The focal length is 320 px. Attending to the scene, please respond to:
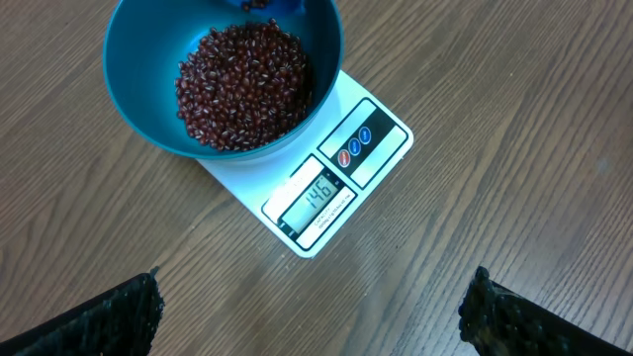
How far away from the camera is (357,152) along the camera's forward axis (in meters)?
0.289

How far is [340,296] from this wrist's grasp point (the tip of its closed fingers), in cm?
19.9

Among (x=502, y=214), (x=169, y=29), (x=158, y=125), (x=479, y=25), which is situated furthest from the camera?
(x=479, y=25)

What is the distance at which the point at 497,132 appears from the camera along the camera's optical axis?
1.013 ft

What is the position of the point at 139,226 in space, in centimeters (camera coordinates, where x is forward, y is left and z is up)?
(29.6, 16.5, -4.4)

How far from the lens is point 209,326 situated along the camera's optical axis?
27.7 cm

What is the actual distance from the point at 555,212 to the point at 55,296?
1.507ft

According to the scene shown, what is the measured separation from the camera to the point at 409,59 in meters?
0.326

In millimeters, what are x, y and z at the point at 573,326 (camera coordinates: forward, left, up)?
(66, -53, -30)

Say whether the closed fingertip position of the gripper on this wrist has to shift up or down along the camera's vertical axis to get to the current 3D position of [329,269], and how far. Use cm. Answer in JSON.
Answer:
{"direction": "down", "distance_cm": 4.7}

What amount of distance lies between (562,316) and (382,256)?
0.162m

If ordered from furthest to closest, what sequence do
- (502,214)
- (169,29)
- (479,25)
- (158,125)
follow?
1. (479,25)
2. (502,214)
3. (169,29)
4. (158,125)

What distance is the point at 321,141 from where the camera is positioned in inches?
11.34

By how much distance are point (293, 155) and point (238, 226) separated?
82 millimetres

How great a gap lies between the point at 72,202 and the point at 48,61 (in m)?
0.157

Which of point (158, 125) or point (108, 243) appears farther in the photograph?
point (108, 243)

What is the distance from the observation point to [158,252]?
0.291 metres

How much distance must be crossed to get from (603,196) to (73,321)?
38.9cm

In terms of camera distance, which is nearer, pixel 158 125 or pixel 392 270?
pixel 158 125

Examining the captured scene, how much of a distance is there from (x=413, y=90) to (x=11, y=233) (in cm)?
40.7

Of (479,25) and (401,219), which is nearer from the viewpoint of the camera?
(401,219)

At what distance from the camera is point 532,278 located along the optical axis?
281mm

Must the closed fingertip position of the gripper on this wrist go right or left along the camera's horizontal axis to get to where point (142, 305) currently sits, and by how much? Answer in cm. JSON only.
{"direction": "left", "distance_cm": 4.7}

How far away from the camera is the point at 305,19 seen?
0.266 metres

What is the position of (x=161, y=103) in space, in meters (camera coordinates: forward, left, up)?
(0.262, 0.128, 0.062)

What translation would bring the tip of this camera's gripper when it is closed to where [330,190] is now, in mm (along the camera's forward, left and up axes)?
(188, -12, 24)

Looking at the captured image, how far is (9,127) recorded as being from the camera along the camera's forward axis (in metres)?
0.320
